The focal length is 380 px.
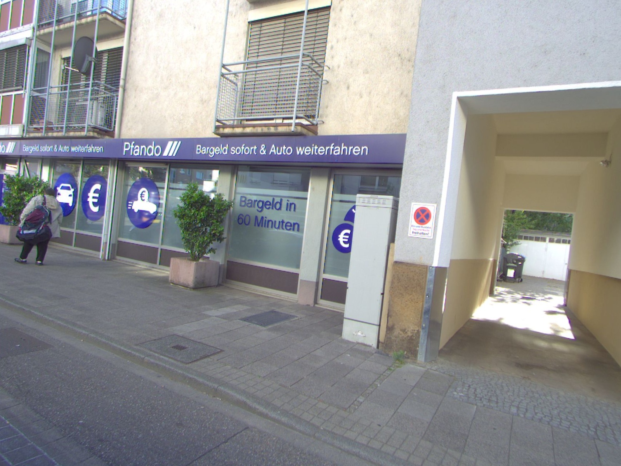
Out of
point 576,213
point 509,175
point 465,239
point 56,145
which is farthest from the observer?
point 509,175

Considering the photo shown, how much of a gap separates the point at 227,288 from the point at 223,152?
2.60 meters

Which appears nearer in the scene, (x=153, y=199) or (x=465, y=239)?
(x=465, y=239)

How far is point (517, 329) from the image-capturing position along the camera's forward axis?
723 centimetres

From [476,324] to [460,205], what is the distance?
3187 mm

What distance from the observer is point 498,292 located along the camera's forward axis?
15.1 metres

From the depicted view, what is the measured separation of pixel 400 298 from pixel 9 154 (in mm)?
12518

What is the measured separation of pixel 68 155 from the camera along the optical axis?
1012 centimetres

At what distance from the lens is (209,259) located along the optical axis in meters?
8.20

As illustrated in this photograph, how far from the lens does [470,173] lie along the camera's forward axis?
5.98 metres

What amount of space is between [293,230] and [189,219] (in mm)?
1922

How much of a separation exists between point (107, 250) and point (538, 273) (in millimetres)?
26286

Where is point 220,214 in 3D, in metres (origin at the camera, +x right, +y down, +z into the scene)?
(-1.71, -0.34, 7.40)

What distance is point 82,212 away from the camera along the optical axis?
34.4ft

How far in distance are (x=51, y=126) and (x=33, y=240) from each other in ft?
13.7

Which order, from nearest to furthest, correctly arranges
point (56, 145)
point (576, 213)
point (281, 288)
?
1. point (281, 288)
2. point (56, 145)
3. point (576, 213)

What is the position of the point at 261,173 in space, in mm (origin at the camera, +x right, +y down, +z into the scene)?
(-1146, -1332, 8964)

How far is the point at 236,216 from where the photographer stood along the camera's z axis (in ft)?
26.9

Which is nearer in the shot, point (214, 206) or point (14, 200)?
point (214, 206)

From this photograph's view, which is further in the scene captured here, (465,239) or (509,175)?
(509,175)

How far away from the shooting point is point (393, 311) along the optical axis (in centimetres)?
465

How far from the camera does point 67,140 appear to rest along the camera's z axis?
1010 centimetres

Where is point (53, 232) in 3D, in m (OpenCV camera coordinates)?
(-5.40, -0.01, 8.21)
